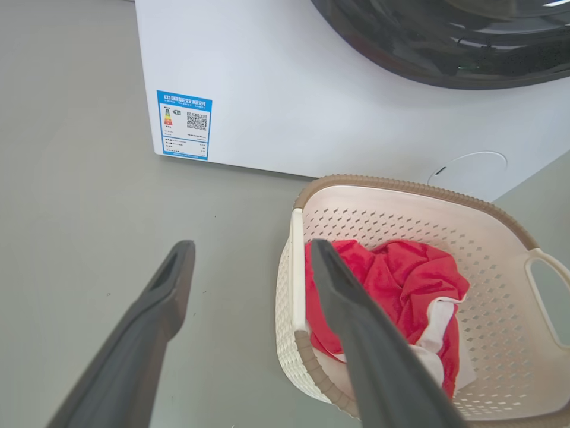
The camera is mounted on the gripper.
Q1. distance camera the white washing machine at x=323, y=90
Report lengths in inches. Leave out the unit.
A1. 14.6

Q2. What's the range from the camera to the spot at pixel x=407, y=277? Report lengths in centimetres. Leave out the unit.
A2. 38.8

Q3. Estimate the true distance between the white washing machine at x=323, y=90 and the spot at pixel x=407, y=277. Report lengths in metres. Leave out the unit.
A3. 0.261

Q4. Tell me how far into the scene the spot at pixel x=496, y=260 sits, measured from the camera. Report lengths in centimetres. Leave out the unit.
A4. 38.9

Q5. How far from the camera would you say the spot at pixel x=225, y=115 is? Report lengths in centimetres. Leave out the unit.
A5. 40.4

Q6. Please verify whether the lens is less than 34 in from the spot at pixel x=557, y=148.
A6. yep

